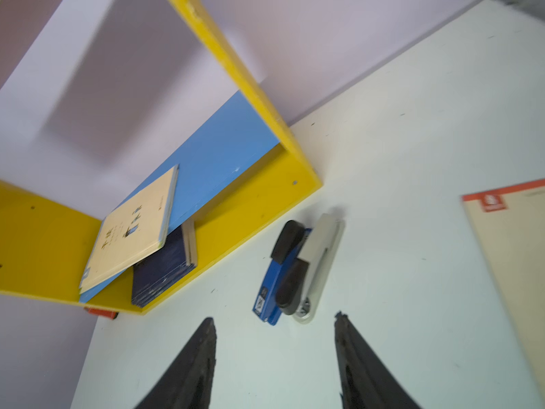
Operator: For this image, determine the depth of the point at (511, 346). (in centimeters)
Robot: 21.3 cm
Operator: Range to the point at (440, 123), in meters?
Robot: 0.327 m
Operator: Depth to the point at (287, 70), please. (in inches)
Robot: 18.9 in
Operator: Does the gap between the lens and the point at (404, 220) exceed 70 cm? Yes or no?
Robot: no
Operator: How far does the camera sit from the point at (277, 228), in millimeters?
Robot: 427 mm
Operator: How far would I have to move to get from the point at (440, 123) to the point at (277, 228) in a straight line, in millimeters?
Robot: 295 mm
